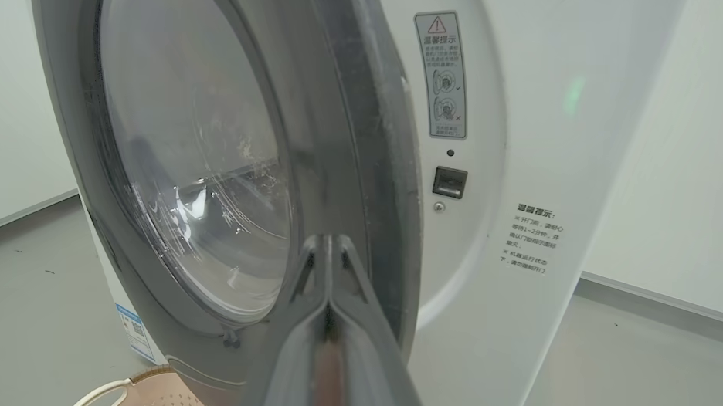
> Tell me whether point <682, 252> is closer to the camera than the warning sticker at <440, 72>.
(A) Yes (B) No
(B)
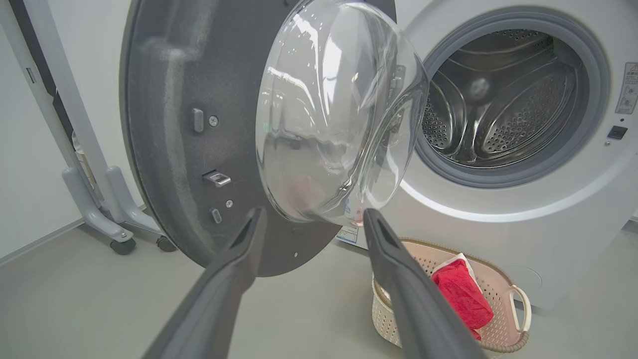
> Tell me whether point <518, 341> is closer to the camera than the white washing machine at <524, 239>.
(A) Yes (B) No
(A)
